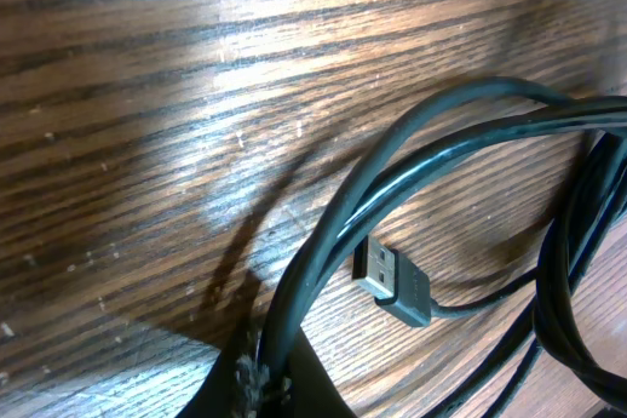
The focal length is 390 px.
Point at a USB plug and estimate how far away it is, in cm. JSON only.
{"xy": [386, 273], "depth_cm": 10.1}
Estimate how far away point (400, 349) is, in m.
0.131
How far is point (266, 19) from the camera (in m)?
0.068
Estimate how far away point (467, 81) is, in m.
0.096
